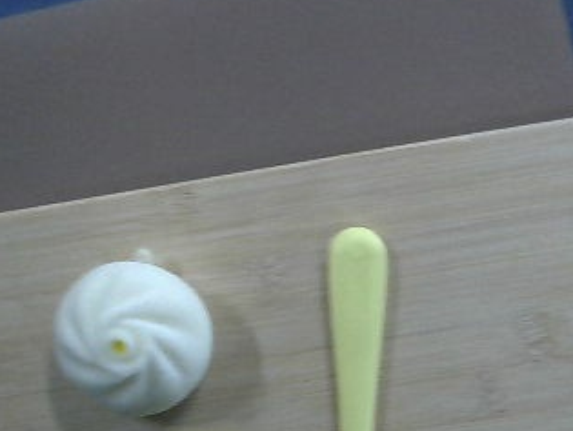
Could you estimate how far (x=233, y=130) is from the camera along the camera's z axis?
0.354 metres

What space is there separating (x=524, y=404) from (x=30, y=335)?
0.655ft

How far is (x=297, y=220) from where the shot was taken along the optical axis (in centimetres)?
33.7

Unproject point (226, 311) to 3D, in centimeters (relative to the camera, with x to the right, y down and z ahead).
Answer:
(-2.4, 3.9, 33.8)

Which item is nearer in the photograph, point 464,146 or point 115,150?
point 464,146

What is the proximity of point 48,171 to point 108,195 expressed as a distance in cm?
2.8

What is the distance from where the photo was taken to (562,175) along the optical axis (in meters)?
0.332

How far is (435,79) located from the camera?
351 millimetres

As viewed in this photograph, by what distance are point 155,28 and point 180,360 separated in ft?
0.464

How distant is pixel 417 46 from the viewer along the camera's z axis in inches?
13.85

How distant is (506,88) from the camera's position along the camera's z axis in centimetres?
35.0

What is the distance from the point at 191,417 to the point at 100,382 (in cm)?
4.8

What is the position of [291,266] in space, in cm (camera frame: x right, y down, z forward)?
(0.2, 2.0, 33.7)

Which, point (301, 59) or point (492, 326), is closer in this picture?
point (492, 326)

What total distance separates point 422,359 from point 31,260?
0.162 m

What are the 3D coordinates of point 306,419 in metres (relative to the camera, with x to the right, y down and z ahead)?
(0.008, 0.081, 0.335)

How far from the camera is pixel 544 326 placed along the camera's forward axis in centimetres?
33.1

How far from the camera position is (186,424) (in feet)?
1.107

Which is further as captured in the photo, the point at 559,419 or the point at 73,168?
the point at 73,168

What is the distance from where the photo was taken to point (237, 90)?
0.355 m

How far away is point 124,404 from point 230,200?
3.50 inches
